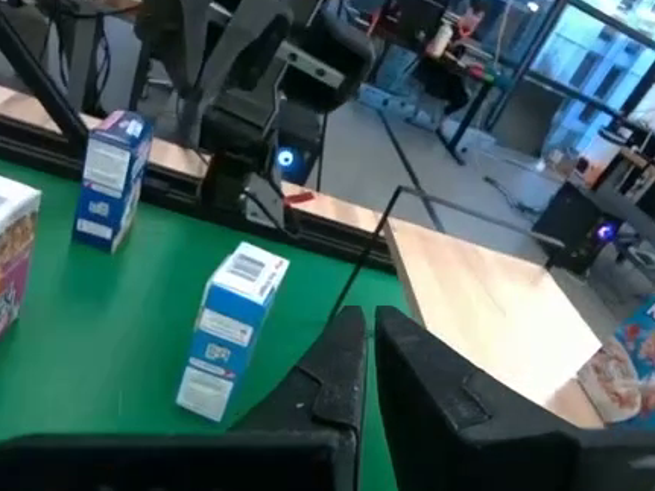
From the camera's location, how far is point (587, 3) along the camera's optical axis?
3.94 m

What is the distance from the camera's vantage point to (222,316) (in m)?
0.34

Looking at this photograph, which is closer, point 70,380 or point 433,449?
point 433,449

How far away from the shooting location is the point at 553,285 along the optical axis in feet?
1.67

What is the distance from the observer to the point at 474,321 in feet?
1.27

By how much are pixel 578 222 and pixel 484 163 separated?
4.666 ft

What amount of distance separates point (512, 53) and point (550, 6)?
437mm

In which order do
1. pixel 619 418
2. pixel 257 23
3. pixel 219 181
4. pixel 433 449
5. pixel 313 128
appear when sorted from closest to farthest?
1. pixel 433 449
2. pixel 257 23
3. pixel 619 418
4. pixel 219 181
5. pixel 313 128

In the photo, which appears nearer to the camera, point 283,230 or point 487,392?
point 487,392

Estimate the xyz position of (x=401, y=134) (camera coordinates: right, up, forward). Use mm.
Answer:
(648, 967, 4289)

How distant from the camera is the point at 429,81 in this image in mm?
4234

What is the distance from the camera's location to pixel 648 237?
319.3cm

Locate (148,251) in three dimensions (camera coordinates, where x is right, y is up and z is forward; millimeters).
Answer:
(-191, -6, 527)

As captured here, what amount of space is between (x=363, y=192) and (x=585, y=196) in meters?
1.56

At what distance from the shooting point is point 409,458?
78mm

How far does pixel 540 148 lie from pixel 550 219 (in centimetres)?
133.9

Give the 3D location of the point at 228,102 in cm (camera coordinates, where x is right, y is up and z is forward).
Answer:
(-10.8, 15.7, 54.2)

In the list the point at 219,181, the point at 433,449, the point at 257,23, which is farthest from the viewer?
the point at 219,181

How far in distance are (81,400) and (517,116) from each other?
4.72 m

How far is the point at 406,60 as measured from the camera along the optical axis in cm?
425.0

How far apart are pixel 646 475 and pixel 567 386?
0.38 metres

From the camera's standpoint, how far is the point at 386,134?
420.4 centimetres

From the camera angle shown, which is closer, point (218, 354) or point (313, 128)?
point (218, 354)
